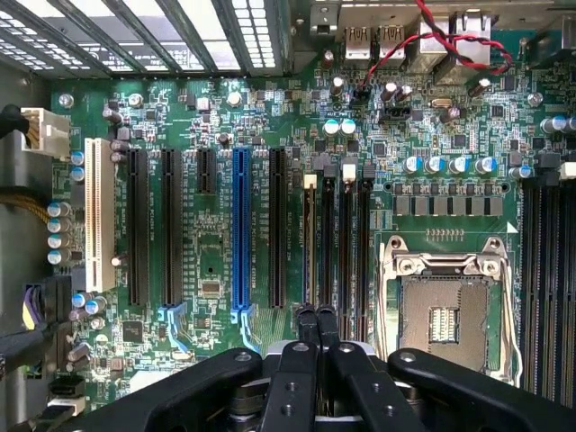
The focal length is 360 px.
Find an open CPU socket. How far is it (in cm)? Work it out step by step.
Pixel: (441, 315)
Endpoints: (376, 310), (511, 311)
Size in the image = sqrt((511 - 376)**2 + (311 - 310)**2) = 135 px
Physical size ~ 7.6 cm
Depth = focal length * physical size / size in the image = 360 * 7.6 / 135 = 20.3 cm
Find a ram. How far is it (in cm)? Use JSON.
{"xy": [310, 243], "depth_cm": 20.1}
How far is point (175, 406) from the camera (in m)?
0.08
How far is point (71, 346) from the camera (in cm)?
21.0
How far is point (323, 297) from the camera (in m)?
0.20
